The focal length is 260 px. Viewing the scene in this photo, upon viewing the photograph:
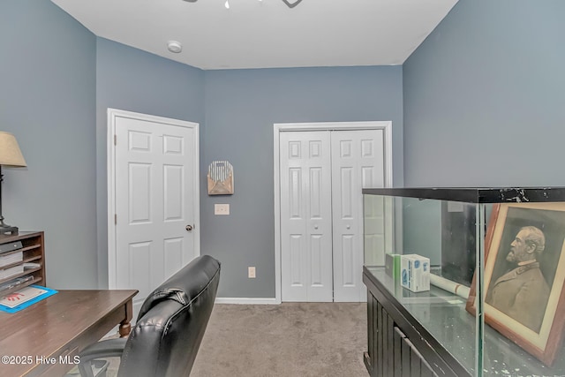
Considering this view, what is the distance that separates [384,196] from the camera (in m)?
1.59

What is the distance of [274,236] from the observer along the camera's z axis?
9.87 ft

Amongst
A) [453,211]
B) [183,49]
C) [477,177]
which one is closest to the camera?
[453,211]

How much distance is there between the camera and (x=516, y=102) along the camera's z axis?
1.42 meters

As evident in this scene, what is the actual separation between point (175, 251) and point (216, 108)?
168 centimetres

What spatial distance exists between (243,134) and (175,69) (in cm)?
99

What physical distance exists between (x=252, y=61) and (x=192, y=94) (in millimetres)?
762

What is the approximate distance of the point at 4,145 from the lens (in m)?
1.33

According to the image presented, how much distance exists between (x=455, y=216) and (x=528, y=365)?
1.78ft

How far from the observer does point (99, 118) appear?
2.38 m

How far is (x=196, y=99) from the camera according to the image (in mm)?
2955

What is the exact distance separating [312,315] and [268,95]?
8.09ft

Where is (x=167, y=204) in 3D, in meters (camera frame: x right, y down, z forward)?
(-1.22, 0.17, 2.74)

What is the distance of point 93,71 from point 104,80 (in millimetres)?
107

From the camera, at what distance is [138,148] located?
2.56 m

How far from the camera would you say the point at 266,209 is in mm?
3010

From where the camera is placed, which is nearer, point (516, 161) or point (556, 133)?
point (556, 133)

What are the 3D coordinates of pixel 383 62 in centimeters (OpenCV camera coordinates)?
(111, -139, 286)

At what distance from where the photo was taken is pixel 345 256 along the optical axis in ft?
9.91

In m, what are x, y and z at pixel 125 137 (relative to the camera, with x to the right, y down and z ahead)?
(-1.50, -0.49, 2.49)

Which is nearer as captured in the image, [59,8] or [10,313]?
[10,313]

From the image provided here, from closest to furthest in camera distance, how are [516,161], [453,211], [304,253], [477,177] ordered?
[453,211], [516,161], [477,177], [304,253]
